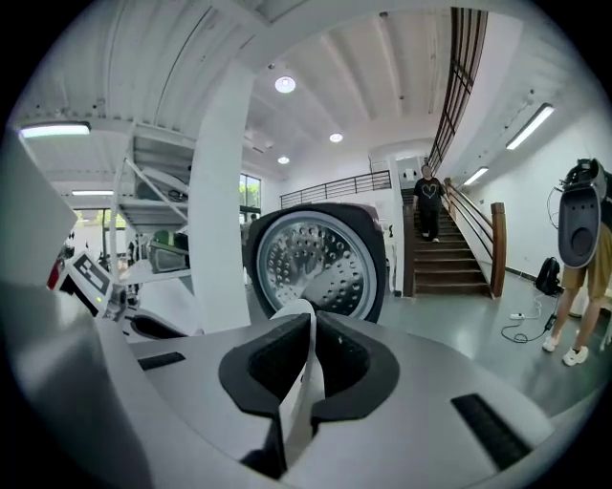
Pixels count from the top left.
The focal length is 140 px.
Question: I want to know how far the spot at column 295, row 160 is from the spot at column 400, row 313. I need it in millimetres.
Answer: Around 7141 millimetres

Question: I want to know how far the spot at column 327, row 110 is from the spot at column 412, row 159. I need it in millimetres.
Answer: Around 3521 millimetres

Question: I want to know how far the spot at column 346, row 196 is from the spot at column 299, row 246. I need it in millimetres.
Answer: Around 5993 millimetres

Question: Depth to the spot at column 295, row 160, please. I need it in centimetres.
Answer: Around 638.3 centimetres

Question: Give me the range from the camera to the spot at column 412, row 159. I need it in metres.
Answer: Around 4.290 metres

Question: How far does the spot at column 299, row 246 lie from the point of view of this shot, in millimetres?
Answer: Around 248 millimetres

